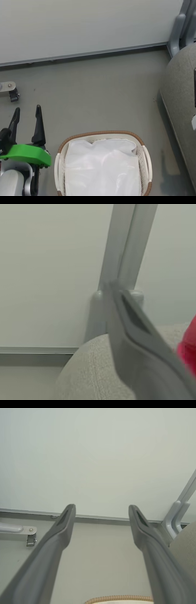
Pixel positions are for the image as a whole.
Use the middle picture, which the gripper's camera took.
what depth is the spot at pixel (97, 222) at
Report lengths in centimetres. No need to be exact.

60 centimeters

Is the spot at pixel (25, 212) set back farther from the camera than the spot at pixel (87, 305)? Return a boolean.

false

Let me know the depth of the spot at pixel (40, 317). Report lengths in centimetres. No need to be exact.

69 centimeters

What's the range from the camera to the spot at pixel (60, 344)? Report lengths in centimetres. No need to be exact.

75 centimeters

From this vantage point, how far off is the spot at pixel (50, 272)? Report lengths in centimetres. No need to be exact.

63 centimeters

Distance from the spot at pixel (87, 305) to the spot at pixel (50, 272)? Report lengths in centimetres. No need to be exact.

11 centimeters

